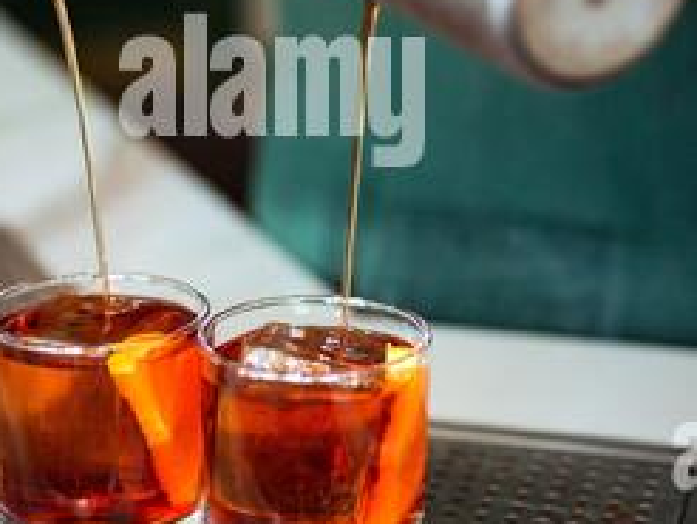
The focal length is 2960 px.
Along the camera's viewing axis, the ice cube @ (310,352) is 104.2 cm out.
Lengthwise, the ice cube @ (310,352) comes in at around 5.2 cm.
